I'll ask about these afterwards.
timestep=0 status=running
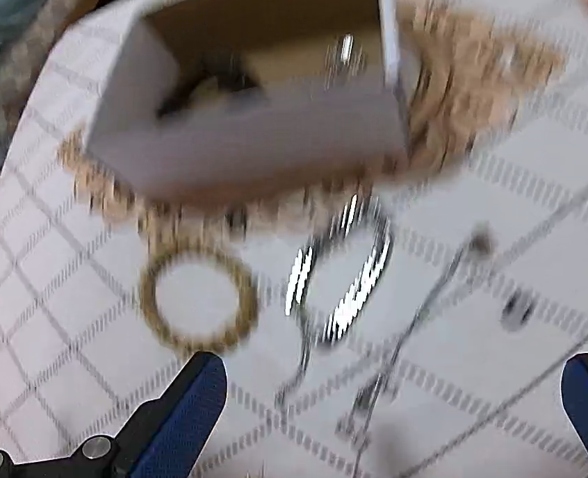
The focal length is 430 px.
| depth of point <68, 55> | 43.3 centimetres |
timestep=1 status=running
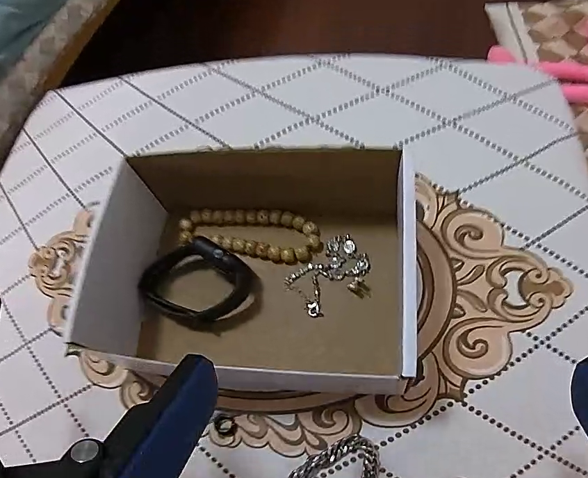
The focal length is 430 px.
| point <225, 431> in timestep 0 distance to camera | 21.7 centimetres |
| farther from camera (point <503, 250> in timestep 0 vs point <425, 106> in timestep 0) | point <425, 106> in timestep 0 |
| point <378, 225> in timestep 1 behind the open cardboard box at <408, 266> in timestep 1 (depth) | 8.9 centimetres |
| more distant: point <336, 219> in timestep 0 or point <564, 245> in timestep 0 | point <336, 219> in timestep 0 |
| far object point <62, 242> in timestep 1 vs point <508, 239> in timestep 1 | point <62, 242> in timestep 1 |
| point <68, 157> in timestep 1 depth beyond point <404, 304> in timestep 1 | 19.9 centimetres |
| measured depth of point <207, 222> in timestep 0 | 26.5 centimetres |
